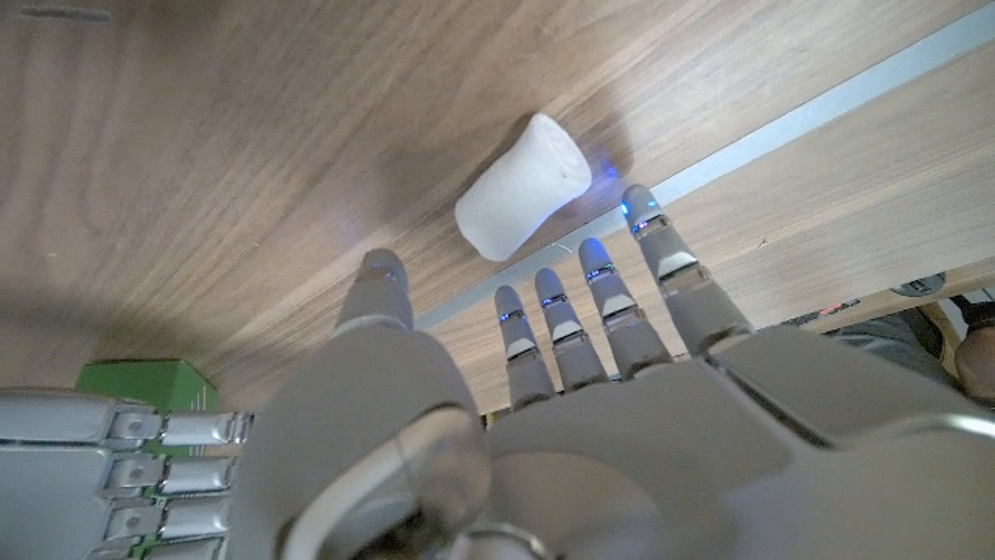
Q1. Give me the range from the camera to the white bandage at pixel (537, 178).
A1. 0.131 m

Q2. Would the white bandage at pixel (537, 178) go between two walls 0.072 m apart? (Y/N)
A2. Y

